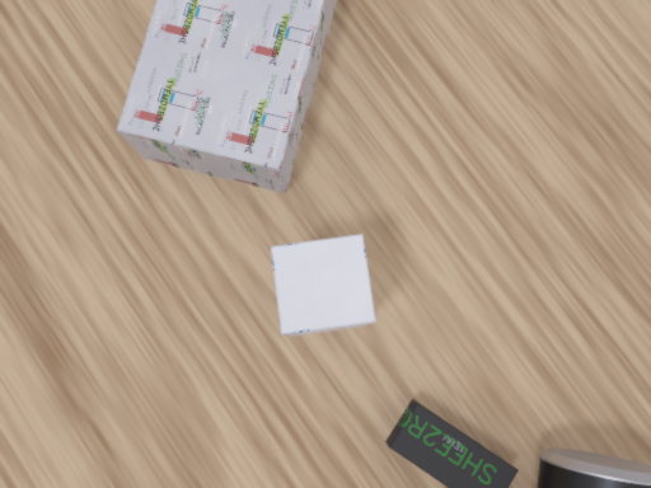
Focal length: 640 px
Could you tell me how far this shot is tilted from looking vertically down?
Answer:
9 degrees.
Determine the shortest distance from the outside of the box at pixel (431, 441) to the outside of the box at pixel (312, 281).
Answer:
5.1 centimeters.
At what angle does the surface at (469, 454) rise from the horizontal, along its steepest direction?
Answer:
0 degrees.
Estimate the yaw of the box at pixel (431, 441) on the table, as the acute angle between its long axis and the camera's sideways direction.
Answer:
34 degrees.
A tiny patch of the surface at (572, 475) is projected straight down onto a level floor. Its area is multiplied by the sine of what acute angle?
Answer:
40 degrees.
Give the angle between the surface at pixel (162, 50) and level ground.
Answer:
0 degrees.
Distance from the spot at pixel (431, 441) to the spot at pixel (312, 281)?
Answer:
13.3 centimeters.
